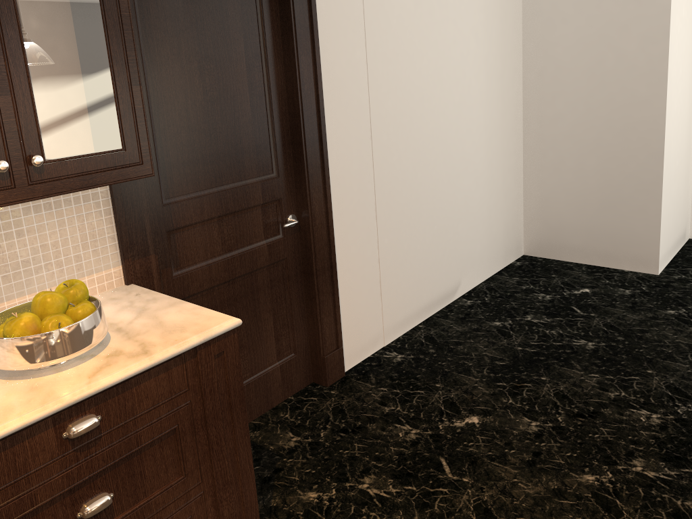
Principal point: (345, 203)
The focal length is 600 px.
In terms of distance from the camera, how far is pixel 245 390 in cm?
285

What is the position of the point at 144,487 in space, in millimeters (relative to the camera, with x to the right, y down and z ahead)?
(-565, 796, 1671)

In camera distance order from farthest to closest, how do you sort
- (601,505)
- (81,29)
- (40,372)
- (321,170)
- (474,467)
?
1. (321,170)
2. (474,467)
3. (601,505)
4. (81,29)
5. (40,372)

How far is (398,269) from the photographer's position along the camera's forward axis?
11.8ft

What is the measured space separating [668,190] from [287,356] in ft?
10.2

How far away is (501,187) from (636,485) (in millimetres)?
2594

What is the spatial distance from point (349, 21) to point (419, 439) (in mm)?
2051

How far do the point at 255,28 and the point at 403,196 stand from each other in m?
1.38

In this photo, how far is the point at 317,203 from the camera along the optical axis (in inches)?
118

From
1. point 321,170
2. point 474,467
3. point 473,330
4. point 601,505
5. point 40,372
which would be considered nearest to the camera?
point 40,372

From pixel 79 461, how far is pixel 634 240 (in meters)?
4.07

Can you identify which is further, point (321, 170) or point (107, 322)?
point (321, 170)

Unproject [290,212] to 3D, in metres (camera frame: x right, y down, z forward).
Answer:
(-0.27, 0.05, 2.97)

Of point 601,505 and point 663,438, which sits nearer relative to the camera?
point 601,505

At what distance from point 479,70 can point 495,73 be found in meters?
0.25

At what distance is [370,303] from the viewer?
3.43m

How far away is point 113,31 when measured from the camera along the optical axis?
1.79m

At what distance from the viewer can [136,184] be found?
2221 millimetres

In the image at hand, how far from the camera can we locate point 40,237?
197 centimetres

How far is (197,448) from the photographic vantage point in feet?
5.88

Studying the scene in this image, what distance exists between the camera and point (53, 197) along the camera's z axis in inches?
78.5

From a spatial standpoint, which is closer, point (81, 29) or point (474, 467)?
point (81, 29)

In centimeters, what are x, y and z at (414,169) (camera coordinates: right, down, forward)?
(42, -20, 365)
